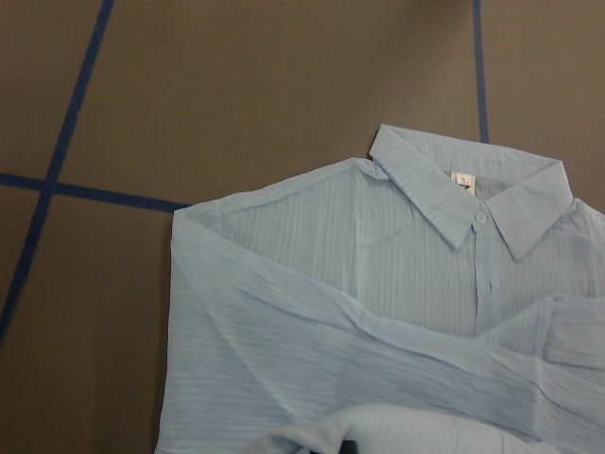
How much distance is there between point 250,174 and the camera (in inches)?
15.20

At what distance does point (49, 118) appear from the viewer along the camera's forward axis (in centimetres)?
36.2

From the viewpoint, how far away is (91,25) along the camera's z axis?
0.395 metres

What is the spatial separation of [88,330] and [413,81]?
0.382m

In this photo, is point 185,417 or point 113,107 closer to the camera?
point 185,417

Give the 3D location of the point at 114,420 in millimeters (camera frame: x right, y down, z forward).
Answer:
(-134, 136, 312)

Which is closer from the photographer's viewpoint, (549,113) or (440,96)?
(440,96)

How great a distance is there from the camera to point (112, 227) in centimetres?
34.9

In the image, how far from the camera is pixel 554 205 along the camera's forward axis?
446mm

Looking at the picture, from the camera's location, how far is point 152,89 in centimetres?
39.1

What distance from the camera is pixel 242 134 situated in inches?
15.64

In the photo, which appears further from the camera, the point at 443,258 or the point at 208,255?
the point at 443,258

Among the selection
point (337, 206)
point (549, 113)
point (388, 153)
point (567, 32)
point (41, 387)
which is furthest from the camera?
point (567, 32)

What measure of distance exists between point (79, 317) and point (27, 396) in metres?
0.061

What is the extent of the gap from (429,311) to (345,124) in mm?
191

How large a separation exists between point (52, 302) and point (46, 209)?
7.3cm

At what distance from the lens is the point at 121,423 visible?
0.312 metres

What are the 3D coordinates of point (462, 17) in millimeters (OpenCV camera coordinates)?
(183, -242, 502)

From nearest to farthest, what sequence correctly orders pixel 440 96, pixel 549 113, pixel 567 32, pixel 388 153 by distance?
pixel 388 153 → pixel 440 96 → pixel 549 113 → pixel 567 32

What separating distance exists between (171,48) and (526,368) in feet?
1.401

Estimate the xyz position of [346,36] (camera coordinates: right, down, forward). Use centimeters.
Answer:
(4.5, -20.1, 45.7)

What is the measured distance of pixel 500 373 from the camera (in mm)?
373

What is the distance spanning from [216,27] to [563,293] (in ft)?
1.379
